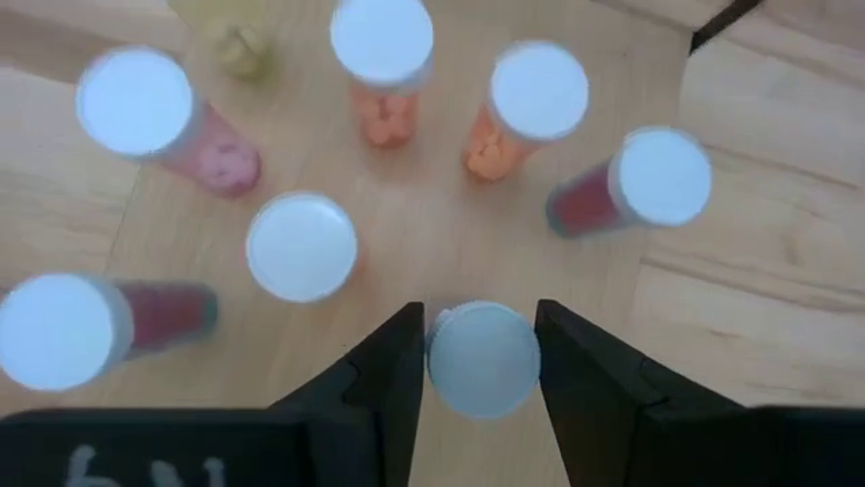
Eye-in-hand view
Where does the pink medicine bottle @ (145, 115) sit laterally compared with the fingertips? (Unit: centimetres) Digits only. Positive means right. -8.2
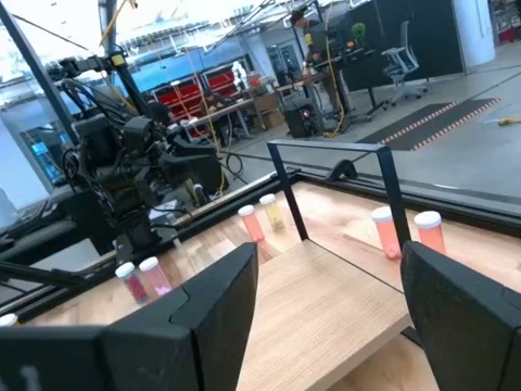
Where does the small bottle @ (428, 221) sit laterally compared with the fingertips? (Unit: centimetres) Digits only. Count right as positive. +11.6
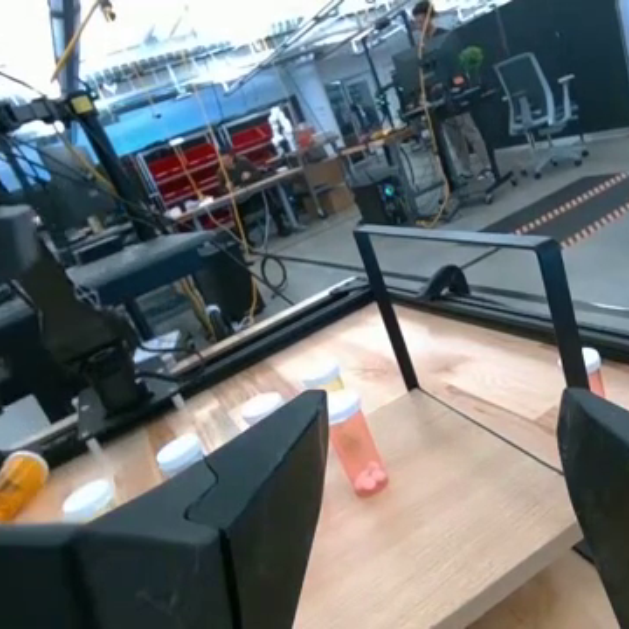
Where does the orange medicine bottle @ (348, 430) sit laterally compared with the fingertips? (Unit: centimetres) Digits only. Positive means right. -3.8
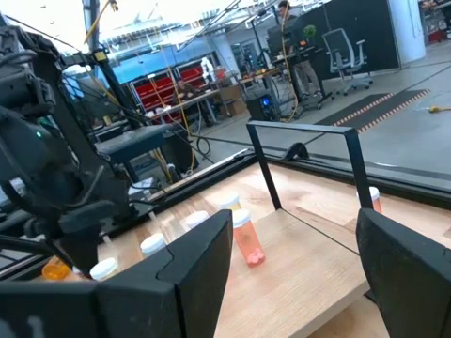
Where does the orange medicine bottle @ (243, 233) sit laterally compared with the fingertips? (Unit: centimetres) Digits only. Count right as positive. -3.7
